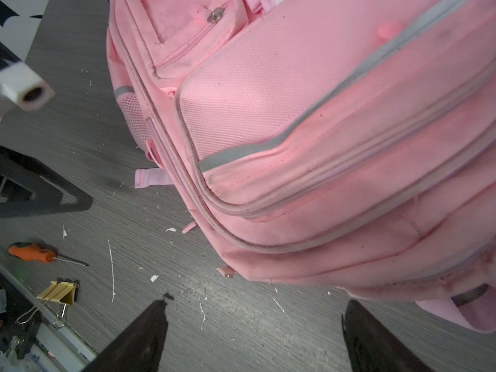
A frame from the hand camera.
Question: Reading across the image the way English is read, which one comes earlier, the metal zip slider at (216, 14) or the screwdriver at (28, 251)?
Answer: the screwdriver

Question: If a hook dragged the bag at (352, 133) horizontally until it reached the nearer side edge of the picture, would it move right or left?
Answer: right

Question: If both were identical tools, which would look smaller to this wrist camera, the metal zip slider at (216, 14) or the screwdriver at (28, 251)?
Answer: the screwdriver

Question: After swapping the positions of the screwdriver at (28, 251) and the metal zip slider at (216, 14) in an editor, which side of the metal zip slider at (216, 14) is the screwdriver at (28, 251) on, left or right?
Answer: right

